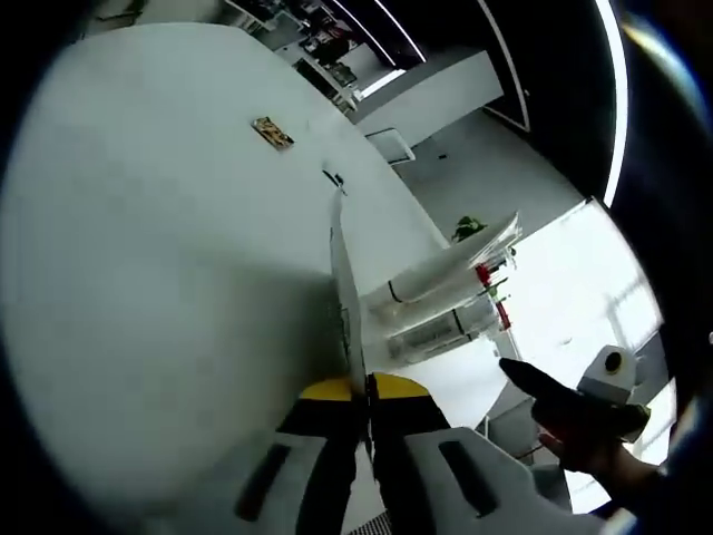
| point (557,197) z distance from camera | 2.01 meters. |
| point (447,219) distance from point (485,159) | 1.10 meters. |
| straight-line distance point (412,126) to point (485,84) | 1.24 meters. |
| real distance point (527,256) to point (557,197) | 0.91 meters. |
| point (527,256) range from camera | 2.12 meters. |
| camera depth of point (412,126) | 2.58 meters. |
| point (485,84) observed depth | 2.05 meters. |
| point (306,74) distance from viewpoint | 2.24 meters. |
